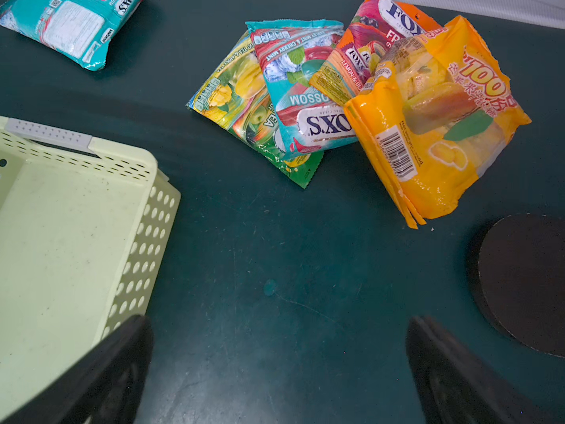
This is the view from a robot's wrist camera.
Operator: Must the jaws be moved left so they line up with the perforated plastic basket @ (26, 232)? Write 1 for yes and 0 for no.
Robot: 1
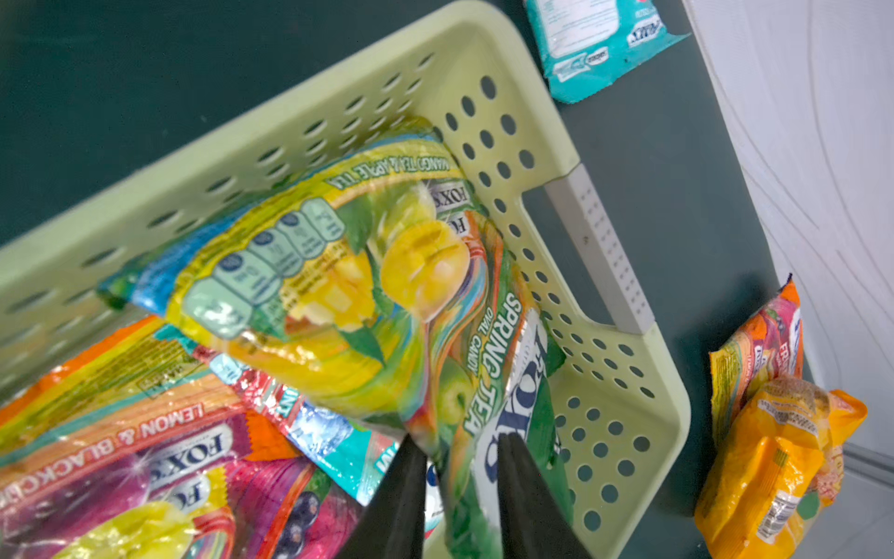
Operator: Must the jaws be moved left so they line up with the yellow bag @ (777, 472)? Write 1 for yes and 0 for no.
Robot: 0
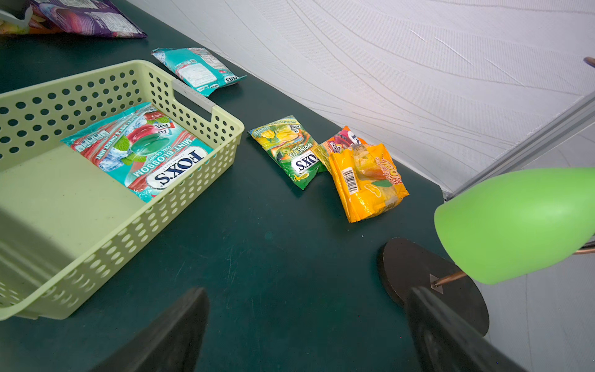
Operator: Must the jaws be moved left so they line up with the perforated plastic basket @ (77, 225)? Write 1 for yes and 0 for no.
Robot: 1
